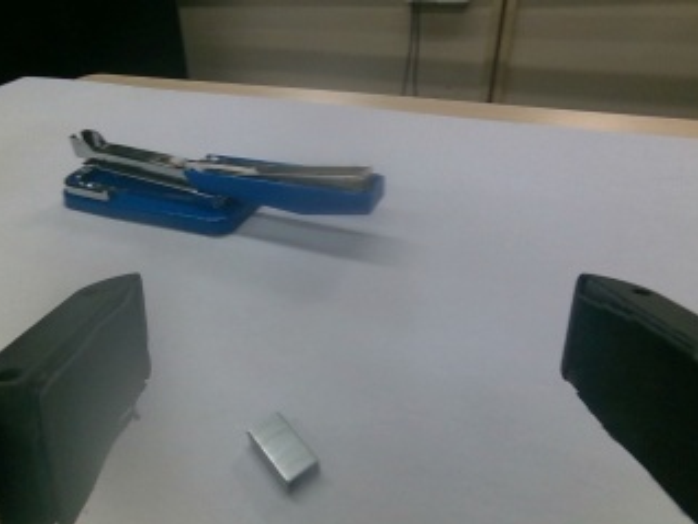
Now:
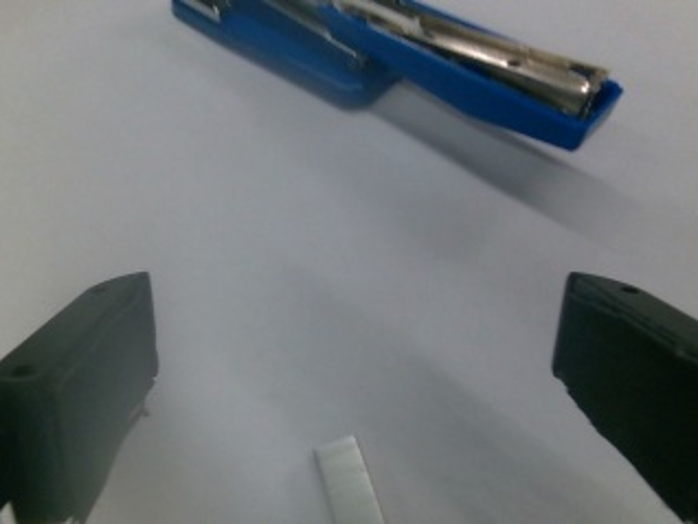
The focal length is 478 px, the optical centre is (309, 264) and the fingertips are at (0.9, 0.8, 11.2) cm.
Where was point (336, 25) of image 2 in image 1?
[199, 180]
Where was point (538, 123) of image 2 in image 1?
[343, 204]
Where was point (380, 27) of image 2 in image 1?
[230, 175]
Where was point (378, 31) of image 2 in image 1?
[229, 177]
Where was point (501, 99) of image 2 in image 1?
[316, 195]
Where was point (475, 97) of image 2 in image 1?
[301, 200]
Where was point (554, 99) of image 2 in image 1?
[345, 186]
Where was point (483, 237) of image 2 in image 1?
[336, 284]
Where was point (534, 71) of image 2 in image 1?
[329, 175]
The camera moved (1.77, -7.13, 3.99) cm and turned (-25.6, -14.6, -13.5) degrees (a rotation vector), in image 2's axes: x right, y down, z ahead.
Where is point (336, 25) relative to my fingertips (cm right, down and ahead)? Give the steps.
Same point in image 1: (199, 180)
Lens distortion: small
Corrected for the turn = (199, 180) rotated by (25.6, 14.6, 13.5) degrees = (369, -86)
Parallax in y = -86 - 25 = -111 px
Pixels from centre = -86 - 264 = -350 px
Depth = (focal length * move down - pixels from centre * move ahead) / parallax = (478 * (-7.13) - (-350) * 3.99) / (-111) = (-3408.14 - (-1396.5)) / (-111) = -2011.64 / (-111) = 18.1 cm
Right of the camera = (x - centre x) * depth / focal length = (336 - 309) * 18.1 / 478 = 1.0 cm
Down from the camera = (y - centre y) * depth / focal length = (25 - 264) * 18.1 / 478 = -9.1 cm
From the fingertips = (right, down, depth) - fingertips = (1.0, -9.1, 18.1) - (0.9, 0.8, 11.2) = (0.1, -9.9, 6.9) cm
If I closed now, would that point be between the fingertips? no
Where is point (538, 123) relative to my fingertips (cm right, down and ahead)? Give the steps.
Same point in image 1: (343, 204)
Lens distortion: small
Corrected for the turn = (343, 204) rotated by (25.6, 14.6, 13.5) degrees = (536, -25)
Parallax in y = -25 - 123 = -148 px
Pixels from centre = -25 - 264 = -289 px
Depth = (focal length * move down - pixels from centre * move ahead) / parallax = (478 * (-7.13) - (-289) * 3.99) / (-148) = (-3408.14 - (-1153.11)) / (-148) = -2255.03 / (-148) = 15.2 cm
Right of the camera = (x - centre x) * depth / focal length = (538 - 309) * 15.2 / 478 = 7.3 cm
Down from the camera = (y - centre y) * depth / focal length = (123 - 264) * 15.2 / 478 = -4.5 cm
From the fingertips = (right, down, depth) - fingertips = (7.3, -4.5, 15.2) - (0.9, 0.8, 11.2) = (6.4, -5.3, 4.0) cm
If I closed now, would that point be between the fingertips? no
